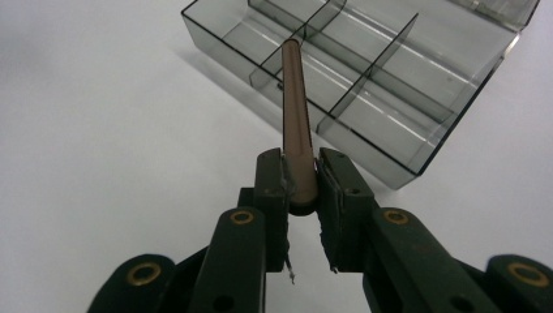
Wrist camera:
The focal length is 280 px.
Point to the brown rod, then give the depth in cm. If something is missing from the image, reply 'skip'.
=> (296, 110), 12.9 cm
